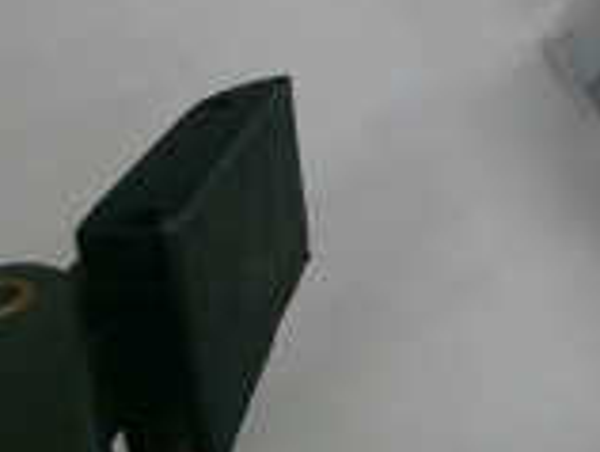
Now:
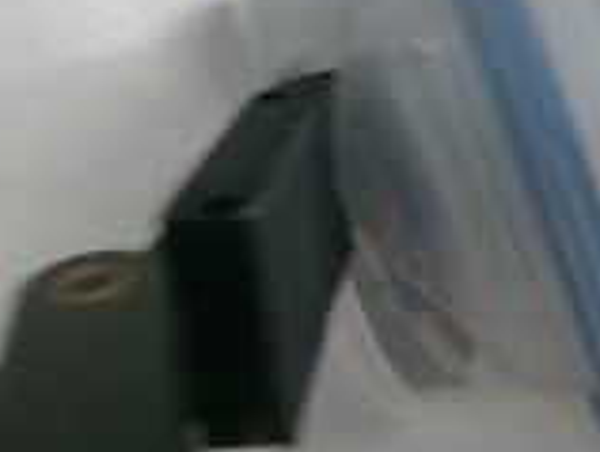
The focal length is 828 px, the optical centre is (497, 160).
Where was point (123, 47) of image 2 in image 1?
[527, 79]
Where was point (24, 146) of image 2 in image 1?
[494, 126]
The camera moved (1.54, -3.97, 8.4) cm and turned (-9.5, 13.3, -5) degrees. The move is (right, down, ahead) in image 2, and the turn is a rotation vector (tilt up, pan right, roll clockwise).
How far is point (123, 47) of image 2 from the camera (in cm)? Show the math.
In image 1: (527, 79)
Lens distortion: small
Without the rotation = (527, 79) rotated by (9.5, -13.3, 5) degrees = (344, -72)
Shift in x = 344 - 123 = 221 px
Pixels from centre = 344 - 497 = -153 px
Depth = (focal length × move right - pixels from centre × move ahead) / shift = (828 × 1.54 - (-153) × 8.4) / 221 = (1275.12 - (-1285.2)) / 221 = 2560.32 / 221 = 11.6 cm
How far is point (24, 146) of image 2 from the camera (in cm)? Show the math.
In image 1: (494, 126)
Lens distortion: small
Without the rotation = (494, 126) rotated by (9.5, -13.3, 5) degrees = (305, -26)
Shift in x = 305 - 24 = 281 px
Pixels from centre = 305 - 497 = -192 px
Depth = (focal length × move right - pixels from centre × move ahead) / shift = (828 × 1.54 - (-192) × 8.4) / 281 = (1275.12 - (-1612.8)) / 281 = 2887.92 / 281 = 10.3 cm
